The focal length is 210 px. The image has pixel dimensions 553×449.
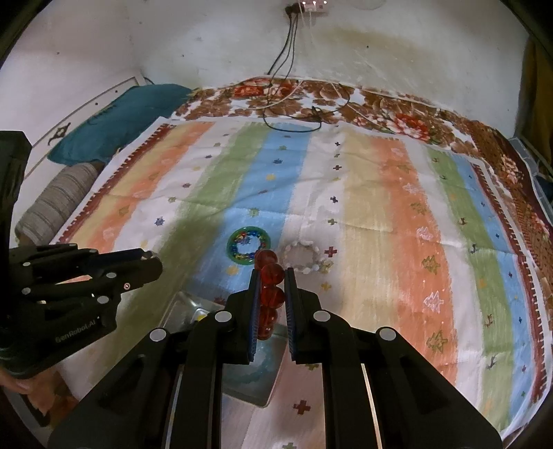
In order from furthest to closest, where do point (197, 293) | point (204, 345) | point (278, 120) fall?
point (278, 120), point (197, 293), point (204, 345)

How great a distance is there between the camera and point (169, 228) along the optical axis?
14.57 inches

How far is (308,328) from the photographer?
75mm

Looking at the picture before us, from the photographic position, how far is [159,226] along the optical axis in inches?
14.68

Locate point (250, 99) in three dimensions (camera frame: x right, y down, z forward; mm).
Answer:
(-105, -509, 752)

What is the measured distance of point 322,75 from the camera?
28.64 inches

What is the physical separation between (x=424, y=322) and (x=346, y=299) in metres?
0.13

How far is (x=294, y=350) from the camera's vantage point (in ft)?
0.22

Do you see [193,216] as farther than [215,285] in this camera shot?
Yes

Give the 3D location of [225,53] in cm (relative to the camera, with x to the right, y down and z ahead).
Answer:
(-23.5, -79.5, 72.4)

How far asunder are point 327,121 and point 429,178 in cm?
37.4

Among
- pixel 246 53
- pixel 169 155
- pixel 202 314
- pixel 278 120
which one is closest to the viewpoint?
pixel 202 314

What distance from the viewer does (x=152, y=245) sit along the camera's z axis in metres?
0.34

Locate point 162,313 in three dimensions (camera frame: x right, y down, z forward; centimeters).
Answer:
(-16.6, 12.9, 26.0)

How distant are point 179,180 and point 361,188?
1.361 ft

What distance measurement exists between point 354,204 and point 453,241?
23.0 centimetres

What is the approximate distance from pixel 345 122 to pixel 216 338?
2.304 ft

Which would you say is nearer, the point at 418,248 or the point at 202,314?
the point at 202,314

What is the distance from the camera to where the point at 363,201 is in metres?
0.39

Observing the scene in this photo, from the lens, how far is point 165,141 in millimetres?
620

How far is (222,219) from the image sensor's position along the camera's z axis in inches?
14.99

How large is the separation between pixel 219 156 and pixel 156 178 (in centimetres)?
17.9

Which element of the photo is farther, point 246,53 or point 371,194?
point 246,53
